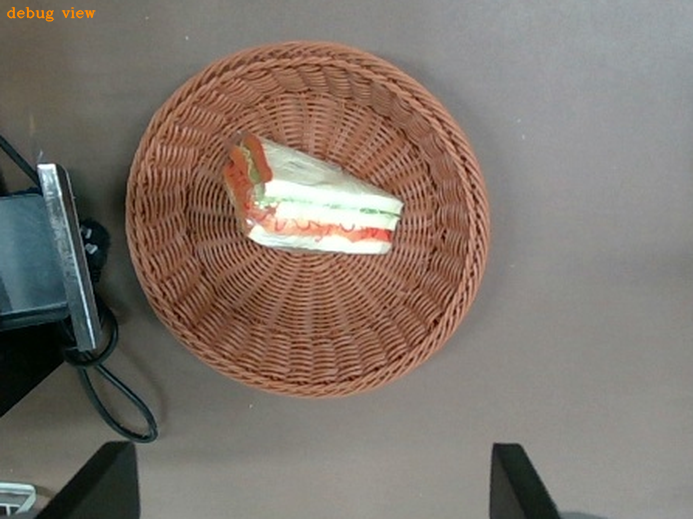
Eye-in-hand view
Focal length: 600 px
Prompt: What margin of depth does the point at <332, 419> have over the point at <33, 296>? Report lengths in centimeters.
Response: approx. 9 cm

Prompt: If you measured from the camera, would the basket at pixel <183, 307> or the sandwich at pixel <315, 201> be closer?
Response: the sandwich

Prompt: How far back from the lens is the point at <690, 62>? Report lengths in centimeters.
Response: approx. 48 cm

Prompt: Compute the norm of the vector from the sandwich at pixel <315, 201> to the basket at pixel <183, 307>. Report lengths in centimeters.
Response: approx. 18 cm

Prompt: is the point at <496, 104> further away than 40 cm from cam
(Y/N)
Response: Y

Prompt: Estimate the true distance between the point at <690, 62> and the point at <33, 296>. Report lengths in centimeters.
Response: approx. 57 cm

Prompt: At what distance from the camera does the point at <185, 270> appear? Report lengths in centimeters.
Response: approx. 53 cm

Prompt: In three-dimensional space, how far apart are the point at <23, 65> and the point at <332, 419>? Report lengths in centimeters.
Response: approx. 42 cm

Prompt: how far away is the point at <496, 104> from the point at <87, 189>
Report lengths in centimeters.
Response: approx. 37 cm

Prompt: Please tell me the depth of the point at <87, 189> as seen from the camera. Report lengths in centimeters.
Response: approx. 54 cm

